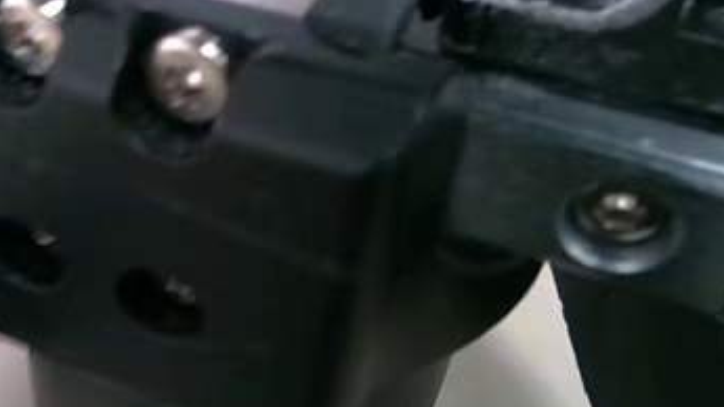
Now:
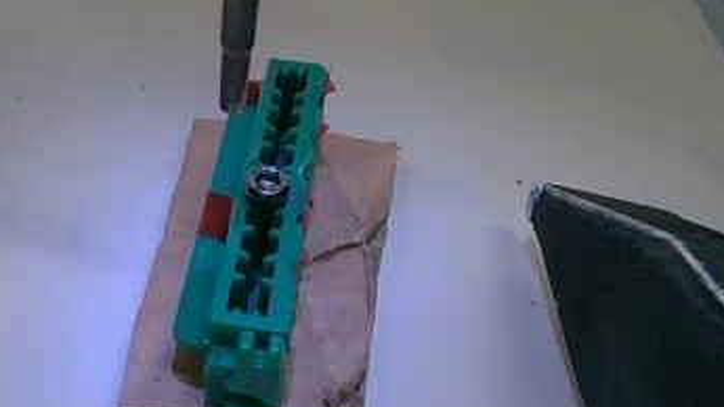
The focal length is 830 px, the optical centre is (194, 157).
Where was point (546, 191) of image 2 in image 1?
out of view
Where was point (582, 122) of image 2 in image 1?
out of view
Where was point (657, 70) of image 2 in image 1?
out of view
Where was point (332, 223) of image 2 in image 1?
out of view
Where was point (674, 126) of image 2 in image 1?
out of view
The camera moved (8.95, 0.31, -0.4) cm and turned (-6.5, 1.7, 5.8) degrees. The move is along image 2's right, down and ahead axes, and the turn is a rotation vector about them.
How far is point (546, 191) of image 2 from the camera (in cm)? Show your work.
Match in image 1: out of view, so can't triangulate
Depth ~ 10.5 cm
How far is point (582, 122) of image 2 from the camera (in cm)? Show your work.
Match in image 1: out of view, so can't triangulate
Depth ~ 12.1 cm
